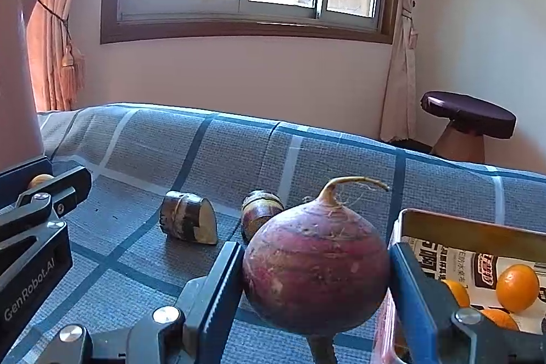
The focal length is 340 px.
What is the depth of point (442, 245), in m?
0.27
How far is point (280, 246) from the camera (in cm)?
9.9
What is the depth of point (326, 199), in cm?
11.2
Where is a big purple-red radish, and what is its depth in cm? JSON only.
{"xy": [317, 269], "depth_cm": 9.4}
